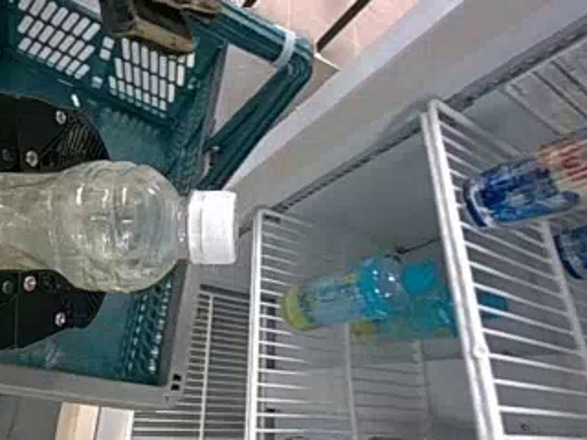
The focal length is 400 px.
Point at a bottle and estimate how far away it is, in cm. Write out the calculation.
Location: (96, 222)
Endpoints: (68, 169), (68, 279)
Apparent size = 279 - 169 = 110 px
Physical size: about 4.1 cm
Depth = focal length * physical size / apparent size = 400 * 4.1 / 110 = 14.9 cm
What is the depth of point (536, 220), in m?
0.301
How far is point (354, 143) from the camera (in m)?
0.447
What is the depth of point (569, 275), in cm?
39.3
